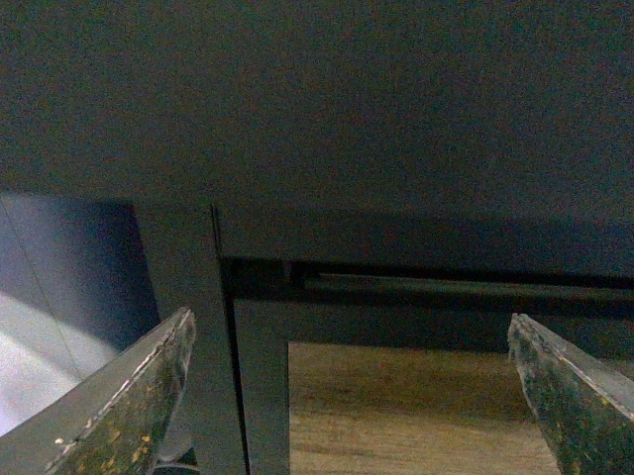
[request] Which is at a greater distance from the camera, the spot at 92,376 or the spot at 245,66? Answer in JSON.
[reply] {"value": "spot at 245,66"}
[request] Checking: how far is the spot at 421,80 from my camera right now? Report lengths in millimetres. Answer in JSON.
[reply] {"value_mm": 123}
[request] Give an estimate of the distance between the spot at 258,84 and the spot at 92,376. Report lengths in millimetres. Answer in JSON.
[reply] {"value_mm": 95}
